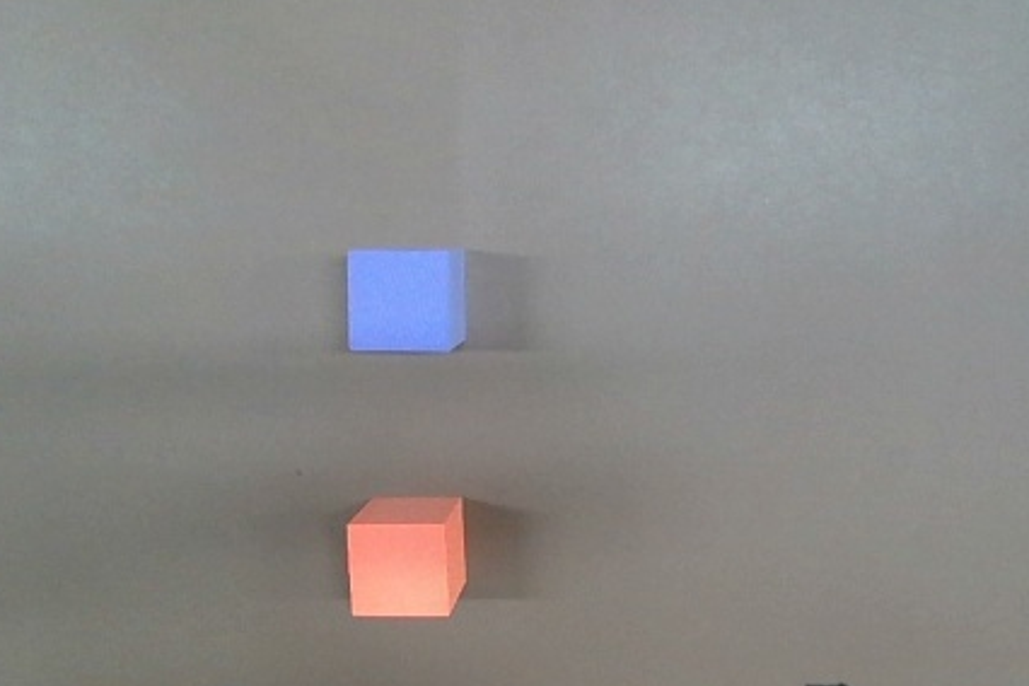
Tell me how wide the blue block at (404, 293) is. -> 2.7 inches
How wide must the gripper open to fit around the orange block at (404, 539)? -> 2.8 inches
